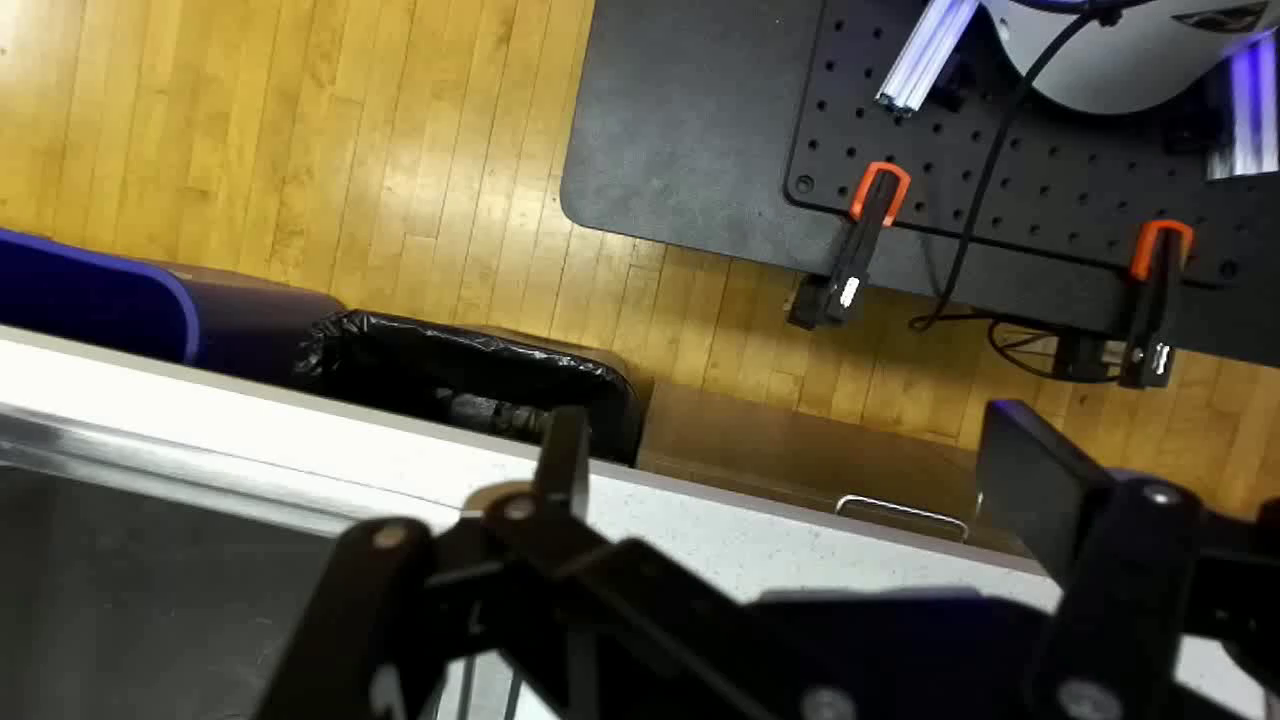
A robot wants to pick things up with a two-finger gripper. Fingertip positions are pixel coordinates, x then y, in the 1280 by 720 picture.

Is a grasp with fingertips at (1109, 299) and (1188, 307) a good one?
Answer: Yes

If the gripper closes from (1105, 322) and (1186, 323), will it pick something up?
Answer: Yes

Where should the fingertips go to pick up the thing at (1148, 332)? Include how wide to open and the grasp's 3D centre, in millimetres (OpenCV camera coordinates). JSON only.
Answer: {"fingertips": [[1115, 308], [1180, 320]], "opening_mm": 42, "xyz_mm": [324, -24, 472]}

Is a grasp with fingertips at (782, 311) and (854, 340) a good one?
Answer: No

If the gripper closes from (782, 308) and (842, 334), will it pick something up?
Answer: No

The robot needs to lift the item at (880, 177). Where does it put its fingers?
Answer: [[831, 231], [886, 252]]

